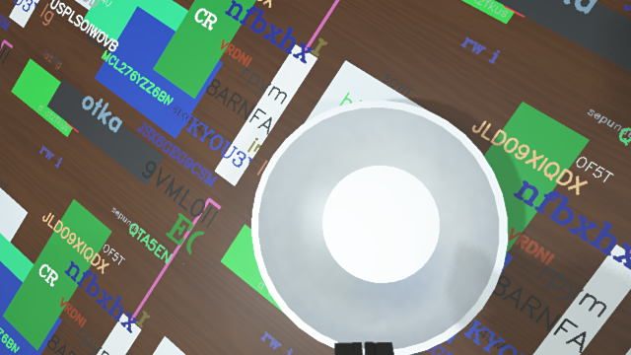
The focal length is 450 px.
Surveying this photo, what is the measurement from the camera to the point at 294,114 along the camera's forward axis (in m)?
0.242

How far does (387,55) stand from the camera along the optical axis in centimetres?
23.1

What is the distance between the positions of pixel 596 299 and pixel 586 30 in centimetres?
12.2

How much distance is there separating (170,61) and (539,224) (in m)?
0.214

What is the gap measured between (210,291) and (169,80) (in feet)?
0.402

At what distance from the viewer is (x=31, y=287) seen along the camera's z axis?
0.916 feet

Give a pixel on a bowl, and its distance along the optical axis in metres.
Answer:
[380, 227], 0.223 metres

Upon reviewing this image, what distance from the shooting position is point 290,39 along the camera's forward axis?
0.804ft

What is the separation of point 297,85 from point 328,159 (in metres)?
0.048

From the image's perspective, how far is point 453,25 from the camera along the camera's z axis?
22.4 cm

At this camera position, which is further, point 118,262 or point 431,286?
point 118,262

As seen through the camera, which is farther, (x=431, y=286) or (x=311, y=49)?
(x=311, y=49)

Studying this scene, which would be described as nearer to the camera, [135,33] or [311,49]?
[311,49]

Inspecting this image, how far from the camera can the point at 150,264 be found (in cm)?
25.9

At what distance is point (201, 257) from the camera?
0.251 meters

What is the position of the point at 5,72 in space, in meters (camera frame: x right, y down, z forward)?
(-0.201, -0.068, 0.294)

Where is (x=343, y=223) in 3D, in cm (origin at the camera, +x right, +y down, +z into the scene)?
(1.4, 2.3, 22.8)

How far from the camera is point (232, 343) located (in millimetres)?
244
